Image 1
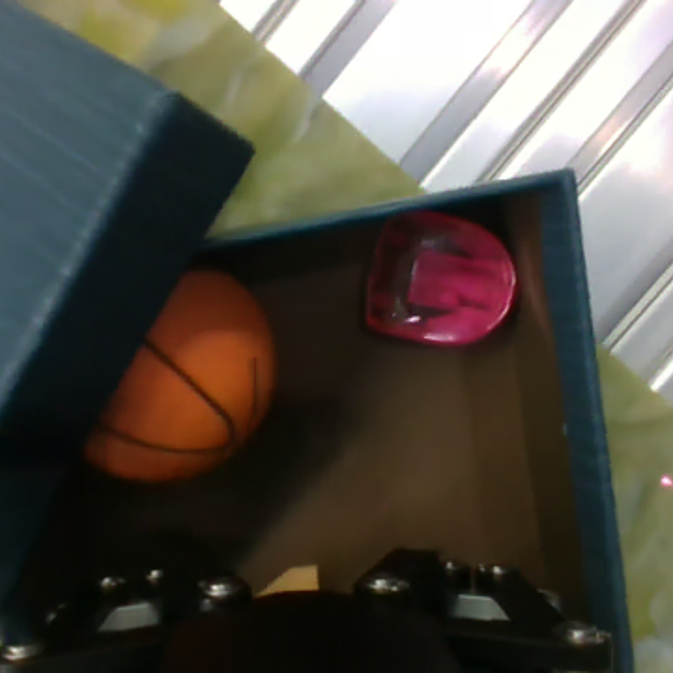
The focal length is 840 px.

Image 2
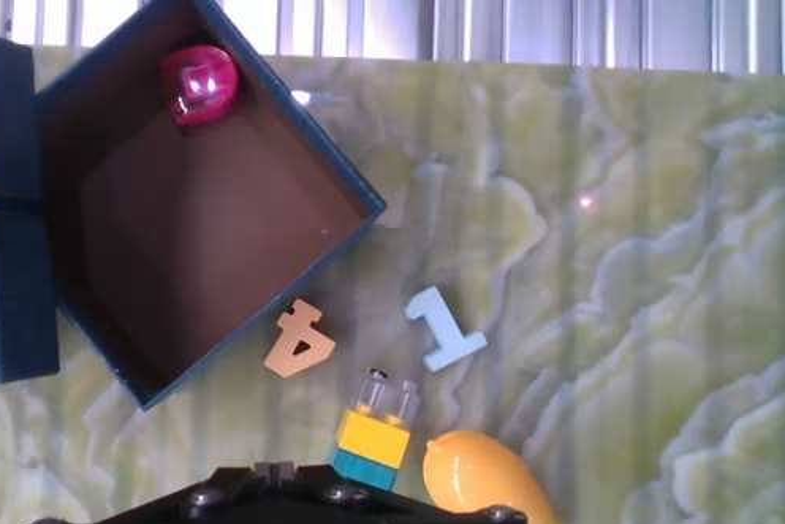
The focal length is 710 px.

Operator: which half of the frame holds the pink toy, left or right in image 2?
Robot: left
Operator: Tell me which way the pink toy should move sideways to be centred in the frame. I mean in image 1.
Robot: left
